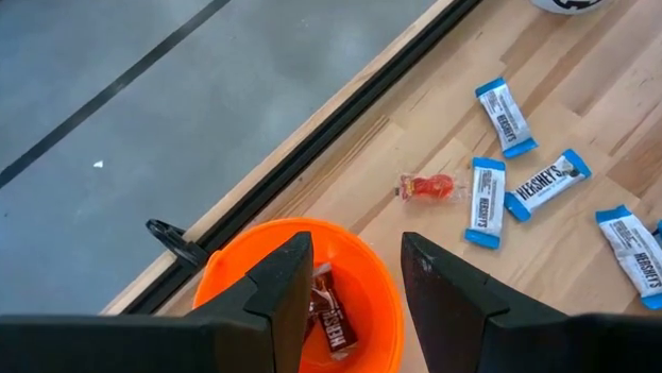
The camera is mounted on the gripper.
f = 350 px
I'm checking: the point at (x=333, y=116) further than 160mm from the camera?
yes
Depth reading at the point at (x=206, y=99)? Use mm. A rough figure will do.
Roughly 1515mm from the viewpoint.
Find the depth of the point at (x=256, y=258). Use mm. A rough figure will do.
269mm, roughly.
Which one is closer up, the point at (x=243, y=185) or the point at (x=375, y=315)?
The point at (x=375, y=315) sits closer.
